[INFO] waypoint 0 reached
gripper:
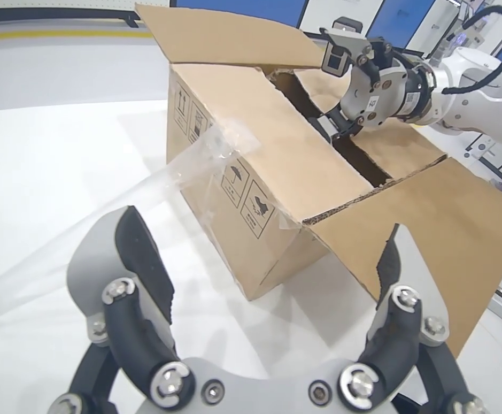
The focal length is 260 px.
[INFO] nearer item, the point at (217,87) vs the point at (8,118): point at (217,87)
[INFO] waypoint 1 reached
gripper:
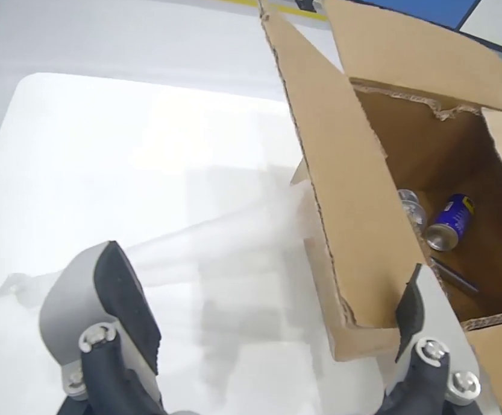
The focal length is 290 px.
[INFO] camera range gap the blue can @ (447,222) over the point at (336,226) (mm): 229
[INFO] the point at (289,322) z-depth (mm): 293
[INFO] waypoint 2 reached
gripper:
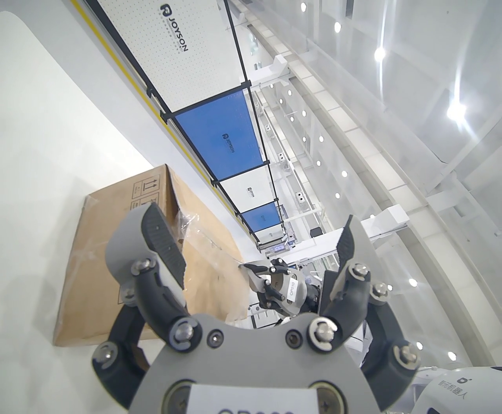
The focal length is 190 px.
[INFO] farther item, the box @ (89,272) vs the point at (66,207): point at (66,207)
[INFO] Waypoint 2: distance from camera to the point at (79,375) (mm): 216
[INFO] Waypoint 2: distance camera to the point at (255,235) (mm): 5664
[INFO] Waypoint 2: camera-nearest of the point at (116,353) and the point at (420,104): point at (116,353)
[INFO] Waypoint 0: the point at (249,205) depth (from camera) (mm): 230
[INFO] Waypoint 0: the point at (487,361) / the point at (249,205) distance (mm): 1463
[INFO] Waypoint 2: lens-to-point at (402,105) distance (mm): 4245
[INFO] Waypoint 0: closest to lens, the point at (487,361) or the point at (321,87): point at (321,87)
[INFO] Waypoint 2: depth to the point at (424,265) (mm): 4655
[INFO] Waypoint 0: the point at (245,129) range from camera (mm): 233
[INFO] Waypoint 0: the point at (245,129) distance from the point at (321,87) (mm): 209
